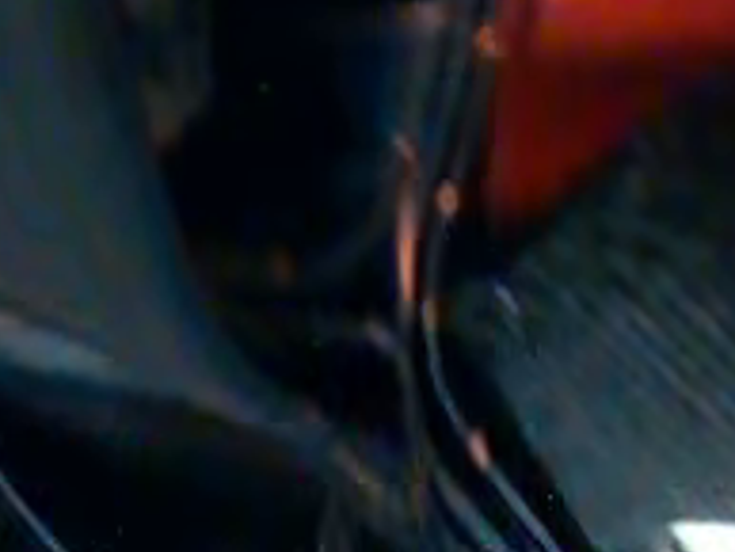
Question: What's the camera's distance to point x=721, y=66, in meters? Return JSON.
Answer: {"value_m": 0.069}

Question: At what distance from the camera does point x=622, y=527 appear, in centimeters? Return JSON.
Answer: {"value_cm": 8.1}

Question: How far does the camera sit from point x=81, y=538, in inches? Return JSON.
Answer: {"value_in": 4.0}

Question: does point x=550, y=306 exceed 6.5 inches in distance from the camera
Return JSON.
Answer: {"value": false}

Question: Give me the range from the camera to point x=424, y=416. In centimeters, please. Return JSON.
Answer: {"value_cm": 8.0}

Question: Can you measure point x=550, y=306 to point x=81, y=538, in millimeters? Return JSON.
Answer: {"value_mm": 50}

